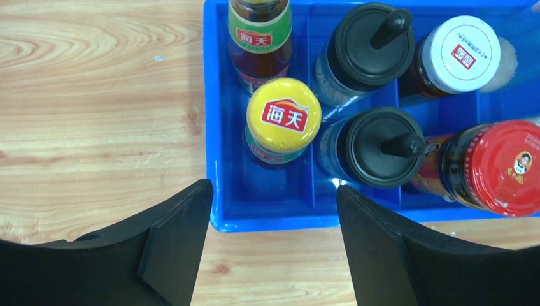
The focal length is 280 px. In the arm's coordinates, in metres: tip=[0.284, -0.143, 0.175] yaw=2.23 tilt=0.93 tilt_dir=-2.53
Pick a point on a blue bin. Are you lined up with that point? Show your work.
Blue bin: pixel (267, 200)
Spot straight below the gripper: (265, 180)
Offset right in the image ≈ 0.003 m
Offset up in the image ≈ -0.022 m
Image right, in the arm's axes = (cos(yaw), sin(yaw)) = (cos(2.23), sin(2.23)) = (-0.612, 0.790)
Image up, in the arm's axes = (-sin(yaw), cos(yaw)) = (-0.790, -0.612)
Move = offset right × image right + offset up × image up = 0.003 × (-0.612, 0.790) + (-0.022) × (-0.790, -0.612) = (0.016, 0.016) m
New position = tip + move = (0.284, -0.143) + (0.016, 0.016) = (0.300, -0.127) m
Length of the move = √(0.016² + 0.016²) = 0.023 m
Lined up (within 0.02 m)? 0.023 ≥ 0.02, so no
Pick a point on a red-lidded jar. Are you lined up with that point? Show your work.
Red-lidded jar: pixel (479, 171)
Spot straight below the gripper: (265, 180)
Offset right in the image ≈ 0.139 m
Offset up in the image ≈ 0.013 m
Image right, in the arm's axes = (cos(yaw), sin(yaw)) = (cos(2.23), sin(2.23)) = (-0.612, 0.790)
Image up, in the arm's axes = (-sin(yaw), cos(yaw)) = (-0.790, -0.612)
Move = offset right × image right + offset up × image up = 0.139 × (-0.612, 0.790) + 0.013 × (-0.790, -0.612) = (-0.095, 0.102) m
New position = tip + move = (0.284, -0.143) + (-0.095, 0.102) = (0.189, -0.041) m
Length of the move = √((-0.095)² + 0.102²) = 0.139 m
Lined up (within 0.02 m)? 0.139 ≥ 0.02, so no
